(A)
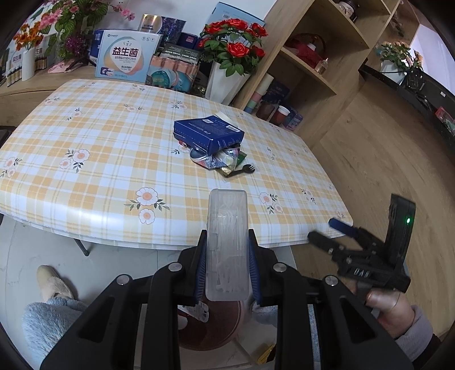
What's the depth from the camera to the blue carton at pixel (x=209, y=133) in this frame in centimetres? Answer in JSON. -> {"result_cm": 36.9}
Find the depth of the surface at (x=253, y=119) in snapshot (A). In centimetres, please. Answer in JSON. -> {"result_cm": 72.4}
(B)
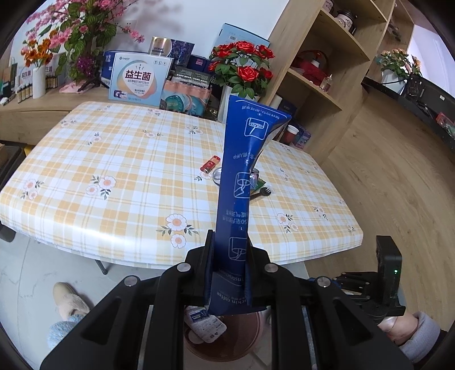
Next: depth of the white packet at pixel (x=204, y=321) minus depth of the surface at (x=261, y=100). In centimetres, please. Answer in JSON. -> {"result_cm": -22.0}
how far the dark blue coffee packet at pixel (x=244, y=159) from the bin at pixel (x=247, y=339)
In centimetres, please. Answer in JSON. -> {"result_cm": 58.5}
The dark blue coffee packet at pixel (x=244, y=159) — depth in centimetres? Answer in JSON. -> {"result_cm": 9.6}
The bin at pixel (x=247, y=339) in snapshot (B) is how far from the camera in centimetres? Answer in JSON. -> {"result_cm": 40.3}
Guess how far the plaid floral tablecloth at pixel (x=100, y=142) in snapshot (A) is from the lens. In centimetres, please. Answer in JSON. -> {"result_cm": 29.3}
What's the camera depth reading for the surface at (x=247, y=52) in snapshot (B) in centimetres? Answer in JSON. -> {"result_cm": 50.6}
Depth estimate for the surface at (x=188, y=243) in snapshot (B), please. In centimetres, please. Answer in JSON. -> {"result_cm": 29.1}
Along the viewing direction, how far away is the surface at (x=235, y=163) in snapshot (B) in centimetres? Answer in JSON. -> {"result_cm": 10.0}
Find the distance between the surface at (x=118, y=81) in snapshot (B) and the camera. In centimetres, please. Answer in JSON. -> {"result_cm": 56.5}
